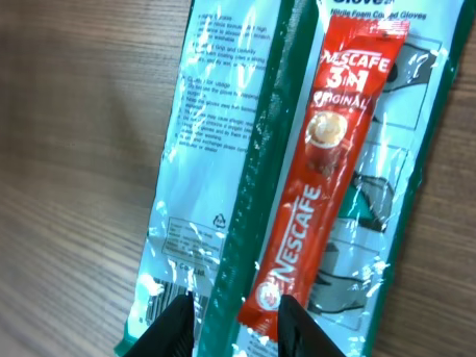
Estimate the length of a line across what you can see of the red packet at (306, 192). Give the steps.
Physical span ≈ 15.5 cm
Opposite edges: (256, 330), (371, 19)
Span in pixels = √((371 − 256)² + (330 − 19)²) = 332 px
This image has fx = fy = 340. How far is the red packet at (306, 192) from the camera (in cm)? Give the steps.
Depth = focal length × physical span / span in pixels = 340 × 15.5 / 332 = 15.9 cm
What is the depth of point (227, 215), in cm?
18.2
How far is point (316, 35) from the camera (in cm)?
16.0
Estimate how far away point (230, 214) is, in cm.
18.1
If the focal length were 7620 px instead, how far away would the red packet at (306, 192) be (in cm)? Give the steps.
Depth = focal length × physical span / span in pixels = 7620 × 15.5 / 332 = 355.8 cm
